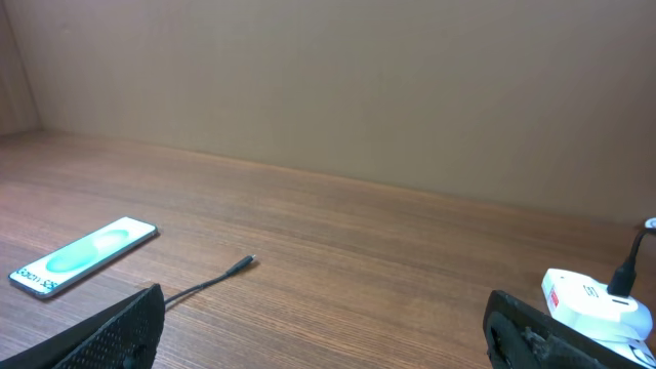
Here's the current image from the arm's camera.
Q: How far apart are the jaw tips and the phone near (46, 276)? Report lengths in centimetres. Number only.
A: 40.5
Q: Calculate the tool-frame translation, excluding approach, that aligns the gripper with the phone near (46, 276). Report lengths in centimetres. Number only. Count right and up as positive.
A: -30.3, -16.8
